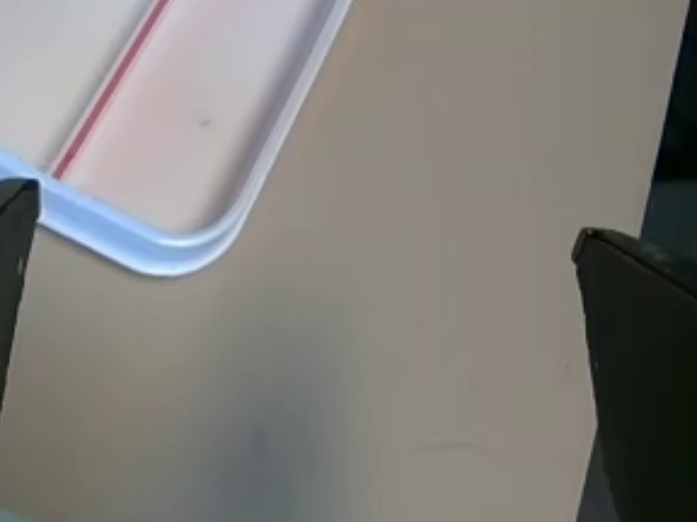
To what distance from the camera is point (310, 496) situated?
0.189m

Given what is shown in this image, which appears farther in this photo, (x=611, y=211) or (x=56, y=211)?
(x=611, y=211)

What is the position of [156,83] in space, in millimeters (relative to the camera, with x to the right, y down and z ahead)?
(-43, -40, 209)

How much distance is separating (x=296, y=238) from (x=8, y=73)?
0.236 ft

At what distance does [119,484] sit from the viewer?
17.9cm

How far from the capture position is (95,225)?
189mm

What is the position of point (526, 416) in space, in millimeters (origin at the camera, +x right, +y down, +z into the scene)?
(37, 32, 209)

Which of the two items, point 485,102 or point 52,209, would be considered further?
point 485,102

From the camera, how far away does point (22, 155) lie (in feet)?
0.636

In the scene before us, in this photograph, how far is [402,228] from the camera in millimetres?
218

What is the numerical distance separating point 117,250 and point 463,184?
83mm

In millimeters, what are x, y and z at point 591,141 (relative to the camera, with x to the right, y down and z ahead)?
(59, -30, 243)

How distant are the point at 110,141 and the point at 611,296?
121 millimetres

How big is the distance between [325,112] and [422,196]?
0.098 ft

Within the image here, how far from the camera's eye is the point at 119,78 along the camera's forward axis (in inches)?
8.08

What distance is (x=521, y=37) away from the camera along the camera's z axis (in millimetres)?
250

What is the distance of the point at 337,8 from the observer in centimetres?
23.1

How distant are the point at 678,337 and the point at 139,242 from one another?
0.116 m

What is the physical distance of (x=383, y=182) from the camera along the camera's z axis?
221 millimetres

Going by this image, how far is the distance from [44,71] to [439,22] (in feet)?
0.329
